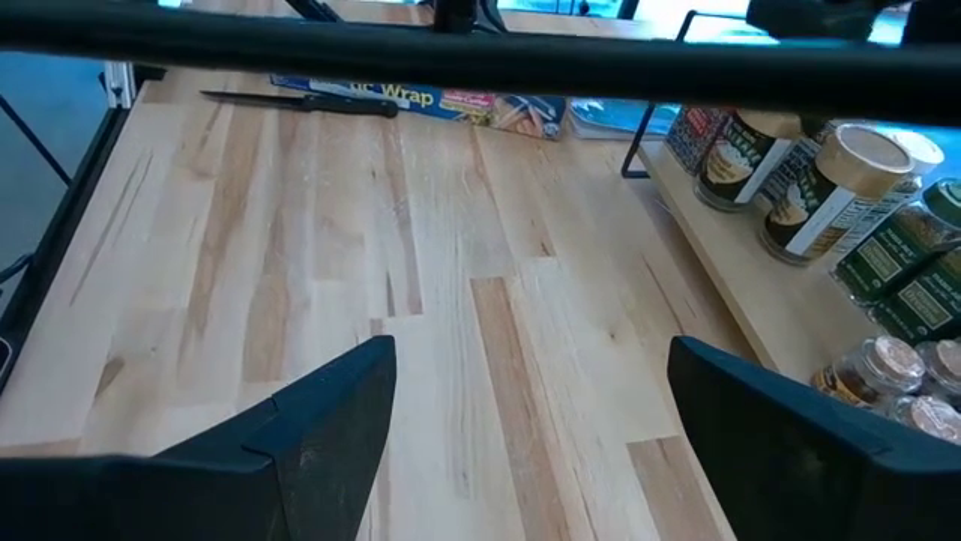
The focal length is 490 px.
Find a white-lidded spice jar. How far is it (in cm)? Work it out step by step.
Pixel: (759, 134)
Edges: (720, 135), (769, 172)
Apparent size = √((769 − 720)² + (172 − 135)²) = 61 px
True size ≈ 5.4 cm
Depth = focal length × true size / apparent size = 490 × 5.4 / 61 = 43.4 cm
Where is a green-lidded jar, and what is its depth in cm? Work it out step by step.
Pixel: (919, 232)
Edges: (889, 217), (924, 266)
Apparent size = √((924 − 889)² + (266 − 217)²) = 60 px
True size ≈ 4.4 cm
Depth = focal length × true size / apparent size = 490 × 4.4 / 60 = 35.9 cm
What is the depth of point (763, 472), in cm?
7.5
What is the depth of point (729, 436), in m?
0.08
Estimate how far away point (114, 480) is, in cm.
3.6
